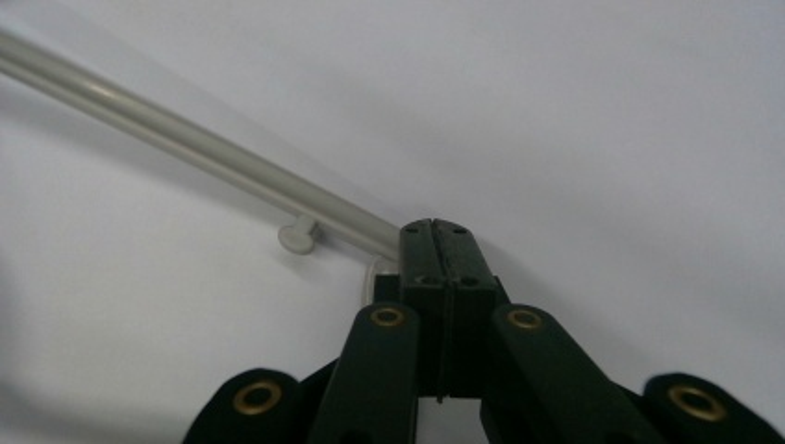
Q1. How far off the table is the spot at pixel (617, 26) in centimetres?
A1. ~0.0 centimeters

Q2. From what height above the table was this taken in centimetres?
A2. ~11.6 centimeters

